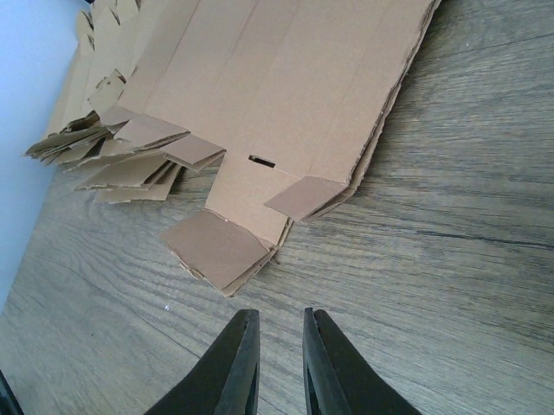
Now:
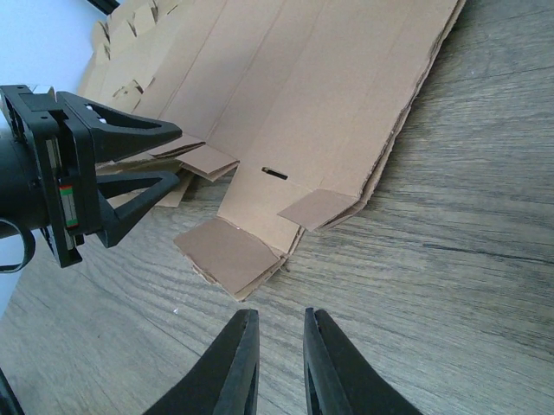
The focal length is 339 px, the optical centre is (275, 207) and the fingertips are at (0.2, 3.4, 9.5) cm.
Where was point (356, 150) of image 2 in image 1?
[345, 133]
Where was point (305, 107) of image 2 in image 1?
[292, 90]
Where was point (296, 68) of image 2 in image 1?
[281, 49]
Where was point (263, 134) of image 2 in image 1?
[249, 120]
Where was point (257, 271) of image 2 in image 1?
[245, 265]
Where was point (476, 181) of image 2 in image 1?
[472, 162]
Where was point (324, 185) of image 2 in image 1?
[312, 172]
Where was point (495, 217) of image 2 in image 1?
[493, 200]
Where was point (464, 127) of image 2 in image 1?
[459, 104]
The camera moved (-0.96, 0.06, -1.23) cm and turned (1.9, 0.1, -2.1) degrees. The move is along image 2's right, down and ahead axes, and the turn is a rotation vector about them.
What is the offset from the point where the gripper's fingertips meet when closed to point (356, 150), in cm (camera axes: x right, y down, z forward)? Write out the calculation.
In image 1: (345, 133)
Lens distortion: small
Corrected for the turn = (345, 133) rotated by (-1.9, -0.1, 2.1) degrees = (346, 147)
Shift in x = 346 − 356 = -10 px
Pixels from centre = 346 − 275 = 71 px
Depth = (focal length × move right − pixels from centre × move ahead) / shift = (339 × (-0.96) − 71 × (-1.23)) / (-10) = (-325.44 − (-87.33)) / (-10) = -238.11 / (-10) = 23.8 cm
Right of the camera = (x − centre x) × depth / focal length = (356 − 275) × 23.8 / 339 = 5.7 cm
Down from the camera = (y − centre y) × depth / focal length = (150 − 207) × 23.8 / 339 = -4.0 cm
Offset = (right, down, depth) − fingertips = (5.7, -4.0, 23.8) − (0.2, 3.4, 9.5) = (5.5, -7.4, 14.3) cm
If I closed now, would that point be between the fingertips? no
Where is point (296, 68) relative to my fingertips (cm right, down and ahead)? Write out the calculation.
In image 1: (281, 49)
Lens distortion: small
Corrected for the turn = (281, 49) rotated by (-1.9, -0.1, 2.1) degrees = (286, 63)
Shift in x = 286 − 296 = -10 px
Pixels from centre = 286 − 275 = 11 px
Depth = (focal length × move right − pixels from centre × move ahead) / shift = (339 × (-0.96) − 11 × (-1.23)) / (-10) = (-325.44 − (-13.53)) / (-10) = -311.91 / (-10) = 31.2 cm
Right of the camera = (x − centre x) × depth / focal length = (296 − 275) × 31.2 / 339 = 1.9 cm
Down from the camera = (y − centre y) × depth / focal length = (68 − 207) × 31.2 / 339 = -12.8 cm
Offset = (right, down, depth) − fingertips = (1.9, -12.8, 31.2) − (0.2, 3.4, 9.5) = (1.7, -16.2, 21.7) cm
If I closed now, would that point be between the fingertips? no
